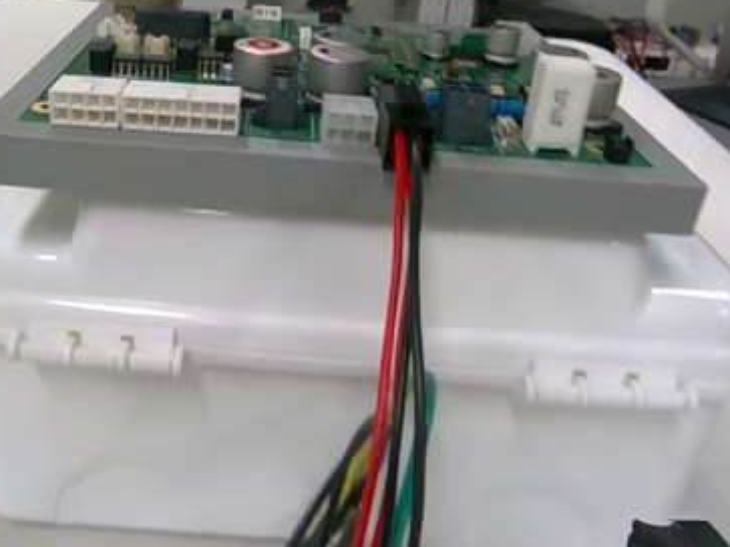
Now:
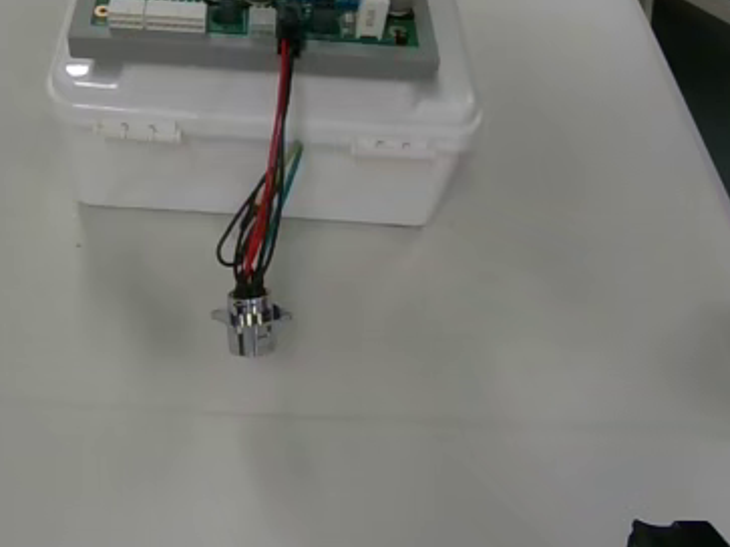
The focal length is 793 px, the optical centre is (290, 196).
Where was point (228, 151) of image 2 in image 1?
[275, 397]
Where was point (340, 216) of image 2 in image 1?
[488, 542]
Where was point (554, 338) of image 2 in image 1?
out of view
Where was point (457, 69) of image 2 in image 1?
[692, 246]
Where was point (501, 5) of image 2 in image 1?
hidden
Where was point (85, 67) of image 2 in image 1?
[9, 227]
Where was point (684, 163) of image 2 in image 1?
out of view
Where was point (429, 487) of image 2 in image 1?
out of view
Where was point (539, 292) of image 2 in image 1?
out of view
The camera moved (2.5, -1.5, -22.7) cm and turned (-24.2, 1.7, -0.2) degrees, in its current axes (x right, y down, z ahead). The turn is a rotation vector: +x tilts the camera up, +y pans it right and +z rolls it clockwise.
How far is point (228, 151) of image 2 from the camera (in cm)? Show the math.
In image 1: (275, 397)
Lens distortion: small
Without the rotation = (275, 397) rotated by (24.2, -1.7, 0.2) degrees = (251, 56)
Shift in y = 56 - 151 = -95 px
Pixels from centre = 56 - 196 = -140 px
Depth = (focal length * move down - pixels from centre * move ahead) / shift = (793 * (-1.5) - (-140) * (-22.7)) / (-95) = (-1189.5 - 3178) / (-95) = -4367.5 / (-95) = 46.0 cm
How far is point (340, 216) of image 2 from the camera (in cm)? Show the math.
In image 1: (488, 542)
Lens distortion: small
Without the rotation = (488, 542) rotated by (24.2, -1.7, 0.2) degrees = (447, 187)
Shift in x = 447 - 340 = 107 px
Pixels from centre = 447 - 290 = 157 px
Depth = (focal length * move right - pixels from centre * move ahead) / shift = (793 * 2.5 - 157 * (-22.7)) / 107 = (1982.5 - (-3563.9)) / 107 = 5546.4 / 107 = 51.8 cm
